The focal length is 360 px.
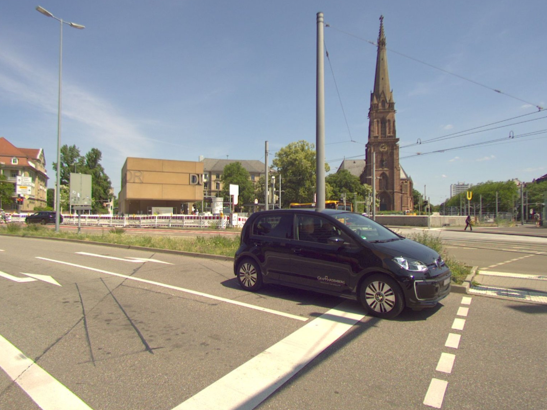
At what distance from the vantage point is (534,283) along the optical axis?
7.72 metres

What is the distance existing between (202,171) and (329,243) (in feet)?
130

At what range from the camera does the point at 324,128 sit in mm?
10711

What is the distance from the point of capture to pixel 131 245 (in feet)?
44.2

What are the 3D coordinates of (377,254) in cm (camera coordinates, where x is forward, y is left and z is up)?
(497, -139, -65)

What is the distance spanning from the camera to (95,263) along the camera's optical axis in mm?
9821

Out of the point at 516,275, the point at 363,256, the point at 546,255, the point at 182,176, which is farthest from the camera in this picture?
the point at 182,176

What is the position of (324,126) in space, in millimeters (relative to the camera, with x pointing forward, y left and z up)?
(10755, -1510, 2266)

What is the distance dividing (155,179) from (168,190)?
206cm

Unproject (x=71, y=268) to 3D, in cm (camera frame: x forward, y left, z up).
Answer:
(905, 527, -161)

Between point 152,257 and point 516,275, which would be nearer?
point 516,275

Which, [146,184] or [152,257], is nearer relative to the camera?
[152,257]

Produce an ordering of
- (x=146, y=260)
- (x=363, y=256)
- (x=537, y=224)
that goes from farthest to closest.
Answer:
(x=537, y=224), (x=146, y=260), (x=363, y=256)

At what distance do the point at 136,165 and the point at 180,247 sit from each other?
3070 centimetres

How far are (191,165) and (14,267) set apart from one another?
116 feet

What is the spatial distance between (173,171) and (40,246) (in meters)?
28.6

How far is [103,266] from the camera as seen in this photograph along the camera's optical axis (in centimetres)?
932

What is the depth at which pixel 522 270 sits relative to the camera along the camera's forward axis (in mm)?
10021

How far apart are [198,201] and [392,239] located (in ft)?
130

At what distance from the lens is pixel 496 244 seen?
1879cm

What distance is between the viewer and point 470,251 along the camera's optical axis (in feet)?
49.3

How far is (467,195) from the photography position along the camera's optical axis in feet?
156

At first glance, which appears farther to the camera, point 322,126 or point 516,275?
point 322,126
